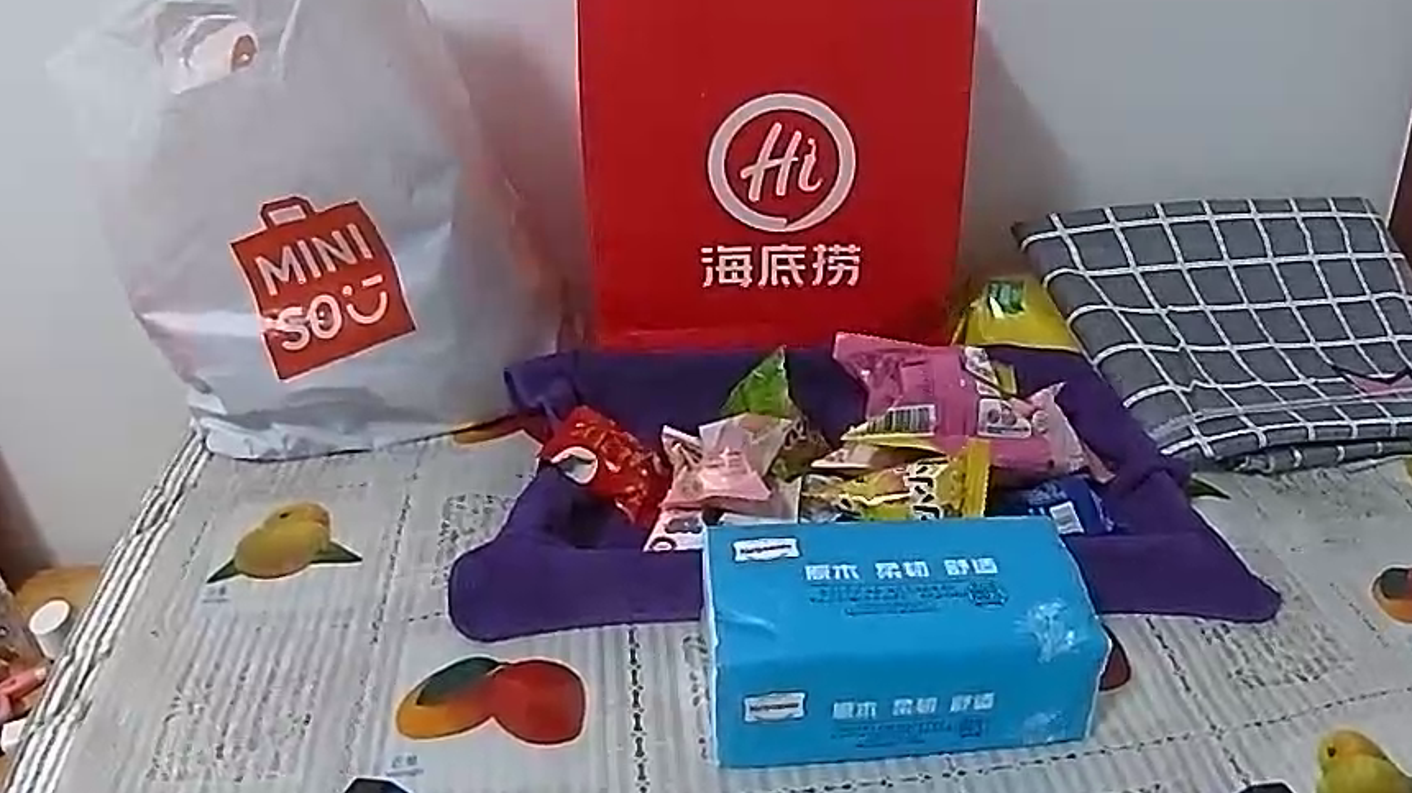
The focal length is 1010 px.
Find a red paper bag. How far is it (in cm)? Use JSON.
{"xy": [777, 115], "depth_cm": 54.0}
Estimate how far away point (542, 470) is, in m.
0.49
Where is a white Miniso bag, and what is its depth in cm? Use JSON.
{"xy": [322, 248], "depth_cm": 49.7}
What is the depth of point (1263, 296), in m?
0.69
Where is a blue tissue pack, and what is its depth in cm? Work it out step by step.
Pixel: (851, 634)
Endpoints: (712, 645), (1106, 633)
Size in pixels = √((1106 - 712)² + (645 - 633)²) = 394 px
Actual size ≈ 15.2 cm
Distance from the camera = focal length × actual size / size in pixels = 1010 × 15.2 / 394 = 39.0 cm
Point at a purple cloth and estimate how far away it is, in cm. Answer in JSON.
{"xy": [568, 560], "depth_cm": 44.0}
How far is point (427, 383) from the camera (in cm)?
55.7
